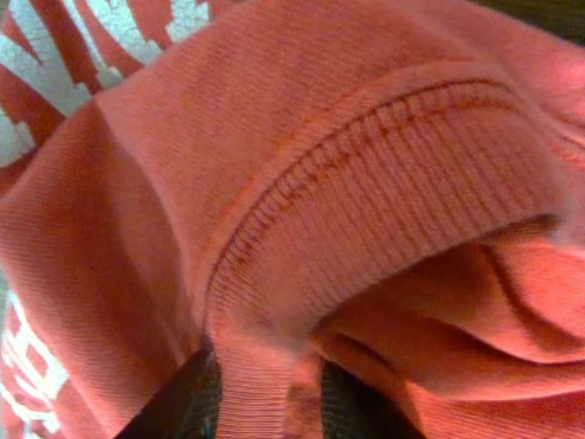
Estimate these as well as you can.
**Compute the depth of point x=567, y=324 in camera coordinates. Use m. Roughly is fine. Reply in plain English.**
Looking through the camera, point x=567, y=324 is about 0.09 m away.

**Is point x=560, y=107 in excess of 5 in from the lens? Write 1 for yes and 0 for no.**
0

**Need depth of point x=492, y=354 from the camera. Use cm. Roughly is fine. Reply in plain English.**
Along the camera's viewing axis, point x=492, y=354 is 9 cm out.

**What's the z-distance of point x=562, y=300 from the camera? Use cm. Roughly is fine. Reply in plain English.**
The estimated depth of point x=562, y=300 from the camera is 9 cm.

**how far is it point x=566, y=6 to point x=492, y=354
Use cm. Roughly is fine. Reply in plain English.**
distance from point x=566, y=6 to point x=492, y=354 is roughly 7 cm

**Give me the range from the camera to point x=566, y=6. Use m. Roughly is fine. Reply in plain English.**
Point x=566, y=6 has a depth from the camera of 0.10 m.

